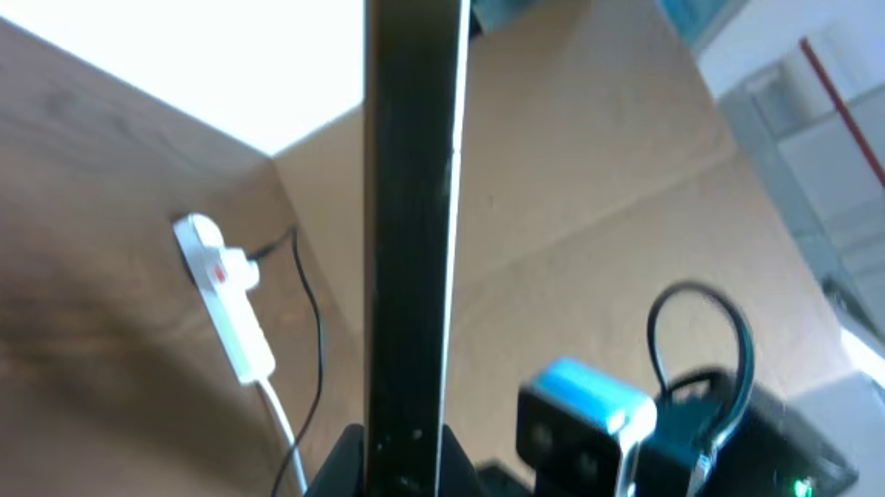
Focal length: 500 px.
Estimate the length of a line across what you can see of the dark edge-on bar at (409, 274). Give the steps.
True size ≈ 1.1 cm
Edges: (366, 274), (452, 275)
Apparent size = √((452 - 366)² + (275 - 274)²) = 86 px
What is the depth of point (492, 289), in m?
0.957
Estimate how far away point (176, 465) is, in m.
0.429
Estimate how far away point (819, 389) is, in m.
0.812
